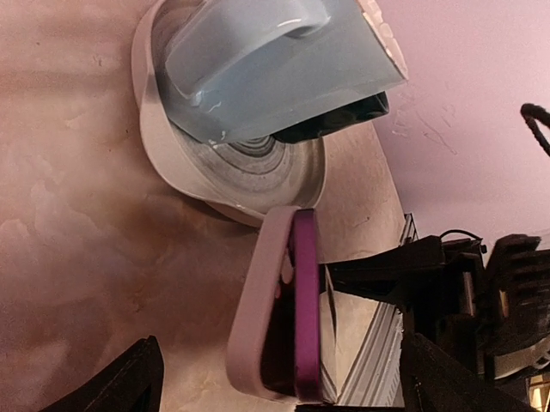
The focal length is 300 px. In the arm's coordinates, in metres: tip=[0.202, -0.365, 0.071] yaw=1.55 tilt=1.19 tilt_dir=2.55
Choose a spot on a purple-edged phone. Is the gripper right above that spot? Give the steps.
Purple-edged phone: pixel (314, 298)
Going straight down, the gripper lands at: (279, 356)
Error right in the image ≈ -0.002 m
Error up in the image ≈ 0.019 m
Image right, in the arm's axes = (cos(yaw), sin(yaw)) = (cos(1.55), sin(1.55)) = (0.021, 1.000)
Image up, in the arm's axes = (-sin(yaw), cos(yaw)) = (-1.000, 0.021)
Move = error right × image right + error up × image up = -0.002 × (0.021, 1.000) + 0.019 × (-1.000, 0.021) = (-0.019, -0.002) m
New position = tip + move = (0.202, -0.365) + (-0.019, -0.002) = (0.183, -0.367) m
Length of the move = √((-0.019)² + (-0.002)²) = 0.019 m
Lined up (within 0.02 m)? 0.019 < 0.02, so yes
